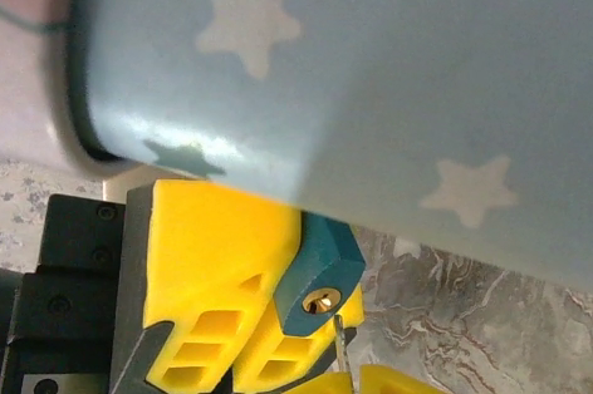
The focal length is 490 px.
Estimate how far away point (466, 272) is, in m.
0.163
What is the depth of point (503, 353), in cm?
14.1
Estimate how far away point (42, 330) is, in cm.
12.5
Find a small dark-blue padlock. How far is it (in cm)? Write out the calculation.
Position in the image: (317, 271)
Endpoints: (287, 268), (352, 293)
Span in pixels = √((352 − 287)² + (293 − 268)²) = 70 px
Physical span ≈ 1.3 cm
Distance from the camera = focal length × physical span ÷ span in pixels = 490 × 1.3 ÷ 70 = 9.1 cm
